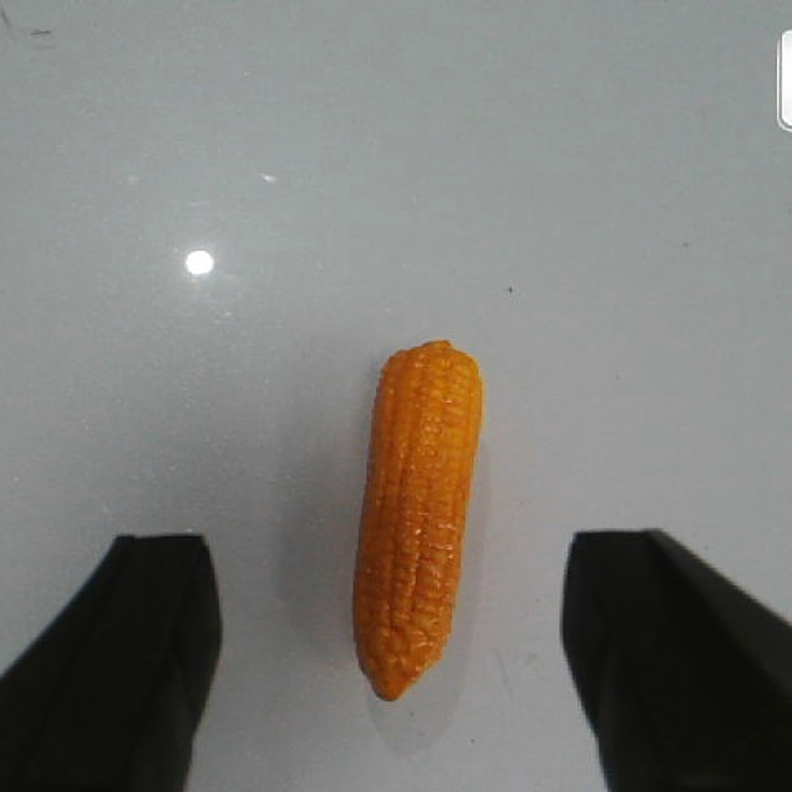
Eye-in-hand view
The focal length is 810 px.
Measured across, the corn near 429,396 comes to 38 mm.
